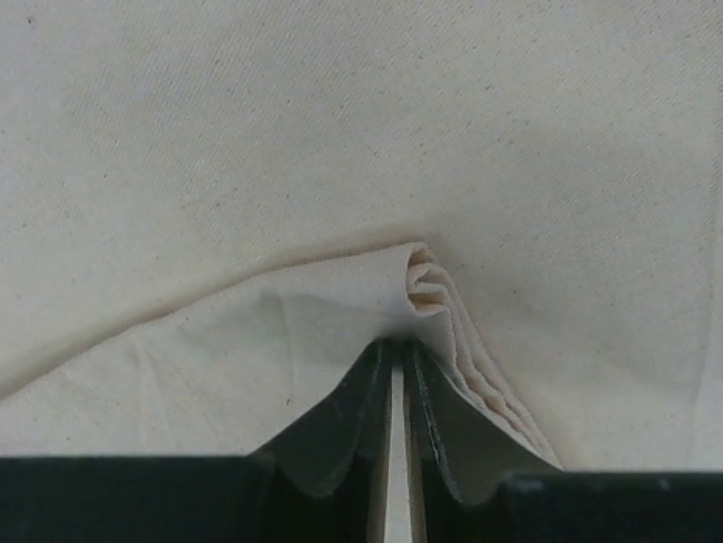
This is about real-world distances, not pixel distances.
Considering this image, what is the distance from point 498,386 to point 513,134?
0.063 m

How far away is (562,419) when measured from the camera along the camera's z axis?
15.5 cm

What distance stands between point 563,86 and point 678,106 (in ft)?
0.073

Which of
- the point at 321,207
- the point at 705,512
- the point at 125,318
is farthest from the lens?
the point at 125,318

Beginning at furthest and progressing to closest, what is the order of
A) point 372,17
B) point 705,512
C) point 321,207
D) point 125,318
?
point 125,318, point 321,207, point 372,17, point 705,512

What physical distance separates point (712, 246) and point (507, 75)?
0.058m

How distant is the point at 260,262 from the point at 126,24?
0.177ft

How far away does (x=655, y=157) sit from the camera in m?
0.116

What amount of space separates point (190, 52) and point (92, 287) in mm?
64

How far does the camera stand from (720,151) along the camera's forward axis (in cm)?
11.4

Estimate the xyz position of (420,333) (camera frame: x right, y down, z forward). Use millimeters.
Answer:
(14, 14, 139)

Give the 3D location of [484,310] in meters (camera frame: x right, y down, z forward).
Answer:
(0.028, 0.009, 0.140)

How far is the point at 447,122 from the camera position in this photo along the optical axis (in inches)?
4.66

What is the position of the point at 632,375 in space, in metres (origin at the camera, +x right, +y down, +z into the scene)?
(0.066, 0.026, 0.145)

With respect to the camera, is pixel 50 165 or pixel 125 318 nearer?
pixel 50 165

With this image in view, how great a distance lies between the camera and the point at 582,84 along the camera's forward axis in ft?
0.364

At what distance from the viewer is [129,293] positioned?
0.149 m

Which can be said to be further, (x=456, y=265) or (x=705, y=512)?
(x=456, y=265)

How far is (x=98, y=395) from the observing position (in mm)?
166

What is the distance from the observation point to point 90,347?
6.32 inches

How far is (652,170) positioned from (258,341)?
0.096 m

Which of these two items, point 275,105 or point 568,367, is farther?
point 568,367

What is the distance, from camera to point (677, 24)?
4.08 inches
